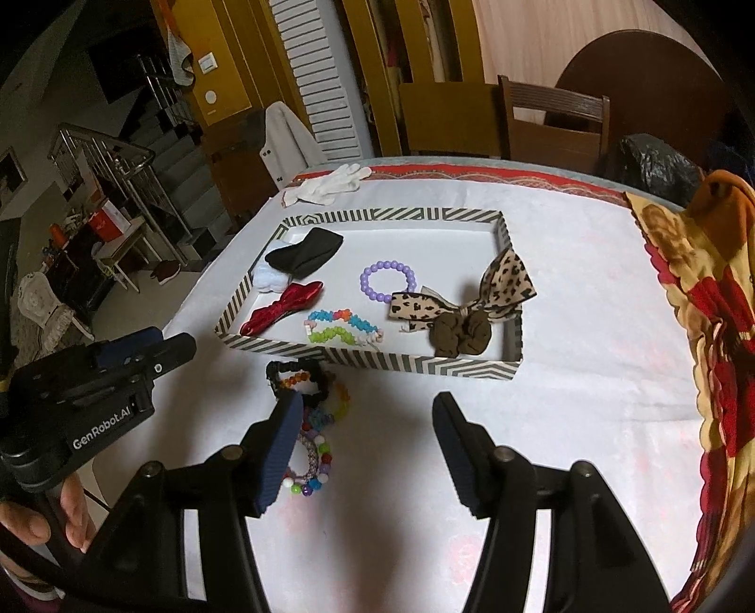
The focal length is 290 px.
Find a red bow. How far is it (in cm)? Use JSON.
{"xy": [297, 296], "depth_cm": 32.4}
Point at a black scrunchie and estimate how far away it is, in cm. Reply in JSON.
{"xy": [310, 367], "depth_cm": 28.8}
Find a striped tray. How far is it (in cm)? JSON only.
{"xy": [423, 216], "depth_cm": 37.5}
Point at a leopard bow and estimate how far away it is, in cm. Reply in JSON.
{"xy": [457, 328], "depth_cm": 25.9}
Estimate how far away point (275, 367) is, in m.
0.29
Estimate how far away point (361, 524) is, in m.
0.20
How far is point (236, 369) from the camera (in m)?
0.32
